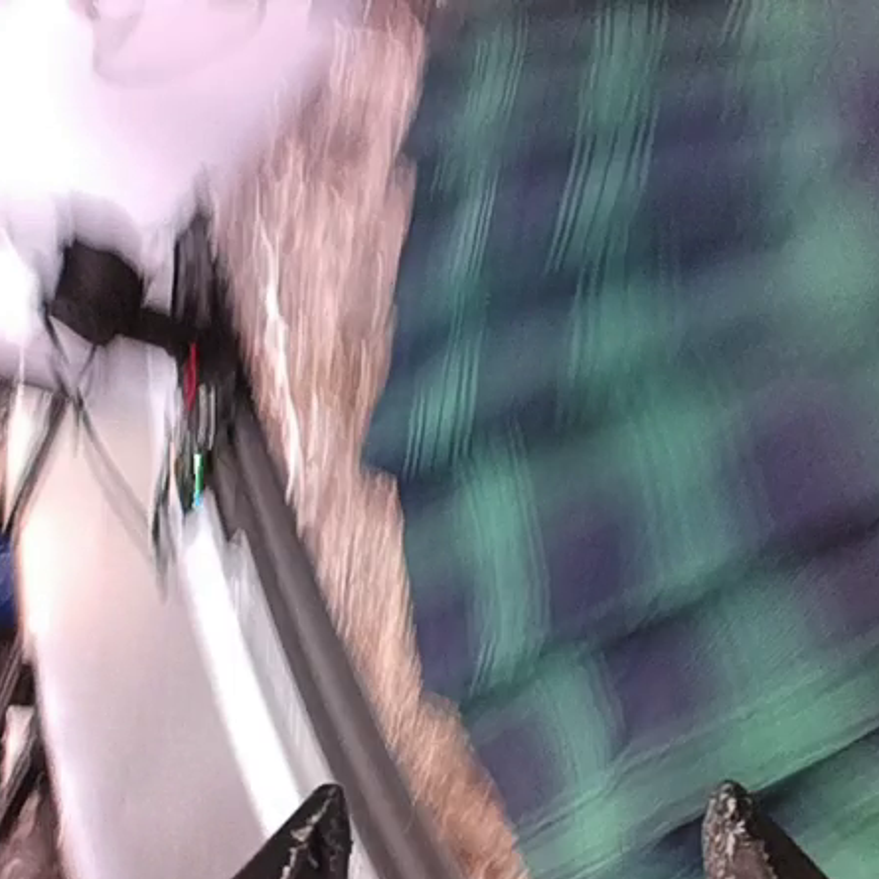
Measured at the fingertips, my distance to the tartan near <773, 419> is 7in.
